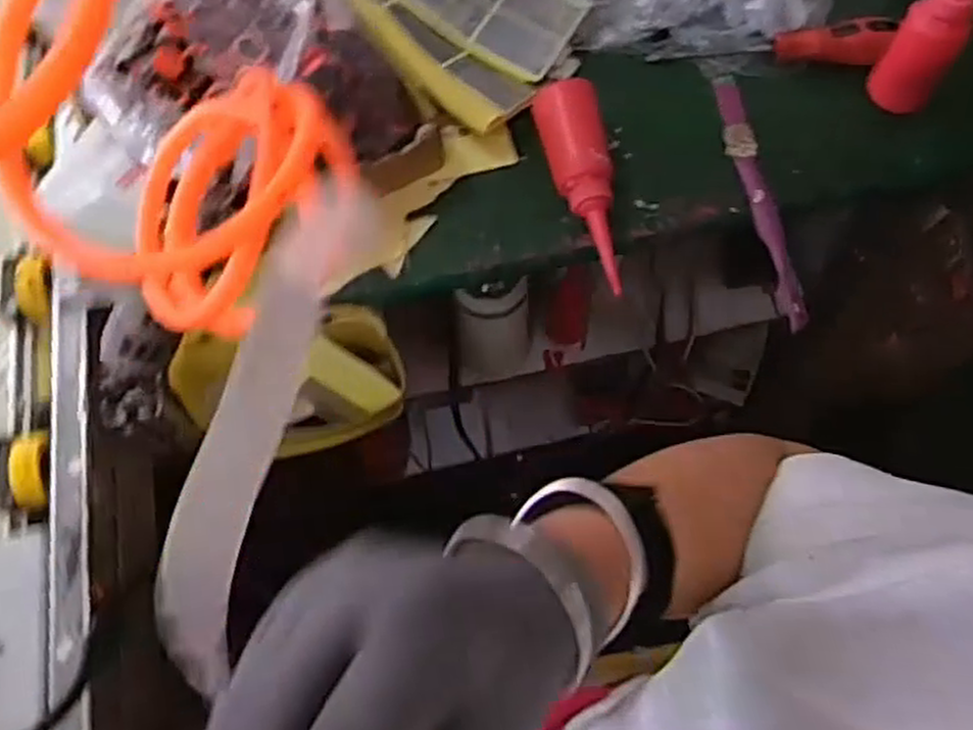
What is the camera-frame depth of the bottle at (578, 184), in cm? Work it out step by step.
Opposite edges: (562, 78), (615, 296)
Physical size across the view ≈ 16.3 cm
Apparent size = √((615 - 562)² + (296 - 78)²) = 224 px
Focal length ≈ 820 px
Depth = focal length × physical size / apparent size = 820 × 16.3 / 224 = 59.7 cm
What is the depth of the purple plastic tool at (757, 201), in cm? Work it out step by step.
Opposite edges: (718, 75), (799, 330)
Physical size across the view ≈ 20.1 cm
Apparent size = √((799 - 718)² + (330 - 75)²) = 268 px
Depth = focal length × physical size / apparent size = 820 × 20.1 / 268 = 61.5 cm
